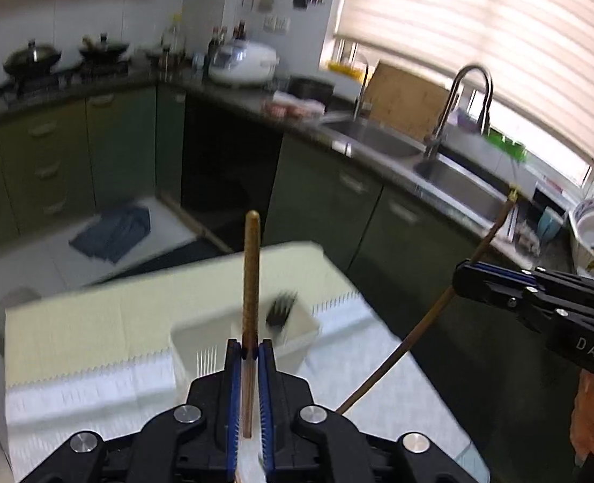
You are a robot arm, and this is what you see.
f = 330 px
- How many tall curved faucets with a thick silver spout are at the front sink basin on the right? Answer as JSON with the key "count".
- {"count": 1}
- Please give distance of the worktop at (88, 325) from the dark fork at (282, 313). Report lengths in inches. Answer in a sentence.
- In the real scene, the worktop at (88, 325) and the dark fork at (282, 313) are separated by 12.0 inches, point to point.
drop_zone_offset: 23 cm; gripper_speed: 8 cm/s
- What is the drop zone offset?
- The drop zone offset is 23 cm.
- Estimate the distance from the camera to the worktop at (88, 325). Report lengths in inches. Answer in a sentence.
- The estimated depth of the worktop at (88, 325) from the camera is 16.1 inches.
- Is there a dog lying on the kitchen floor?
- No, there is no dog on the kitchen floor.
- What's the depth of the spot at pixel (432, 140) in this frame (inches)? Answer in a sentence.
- The z-distance from the camera to the spot at pixel (432, 140) is 45.1 inches.
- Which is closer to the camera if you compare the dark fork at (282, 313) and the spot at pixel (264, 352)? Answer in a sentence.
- Of the dark fork at (282, 313) and the spot at pixel (264, 352), the shallower in depth is the spot at pixel (264, 352).
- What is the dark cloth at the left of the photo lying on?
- The dark cloth is lying on the light tiled floor.
